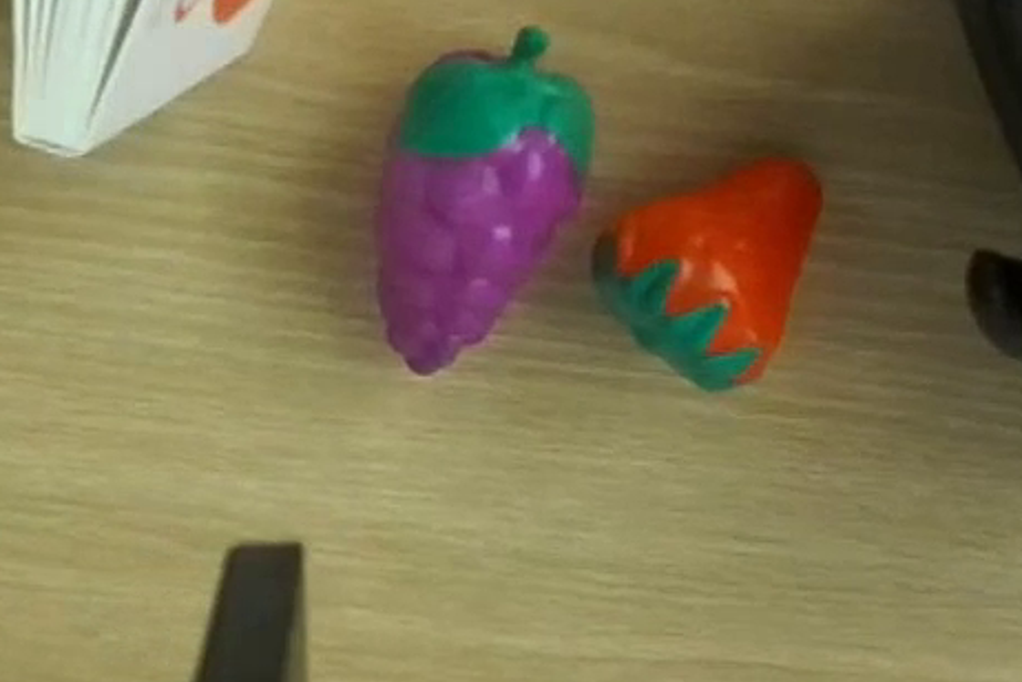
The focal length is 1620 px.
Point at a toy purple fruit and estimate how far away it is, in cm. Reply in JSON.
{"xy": [487, 164], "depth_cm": 32.6}
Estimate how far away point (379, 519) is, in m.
0.415
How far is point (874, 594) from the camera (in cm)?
39.9
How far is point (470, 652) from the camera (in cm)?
42.6
